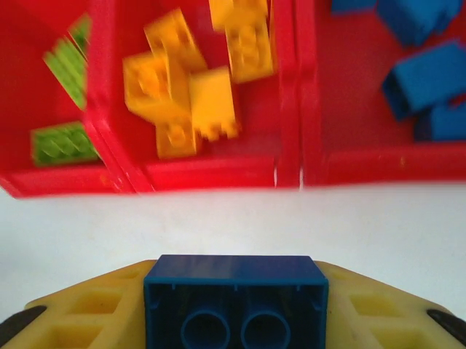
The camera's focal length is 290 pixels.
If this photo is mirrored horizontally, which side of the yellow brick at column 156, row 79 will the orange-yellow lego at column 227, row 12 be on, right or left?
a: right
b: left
b
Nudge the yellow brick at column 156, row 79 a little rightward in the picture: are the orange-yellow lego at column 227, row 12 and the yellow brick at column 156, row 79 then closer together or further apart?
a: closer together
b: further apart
a
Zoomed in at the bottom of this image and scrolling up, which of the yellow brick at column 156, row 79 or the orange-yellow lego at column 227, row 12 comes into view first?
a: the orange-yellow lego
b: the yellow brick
b
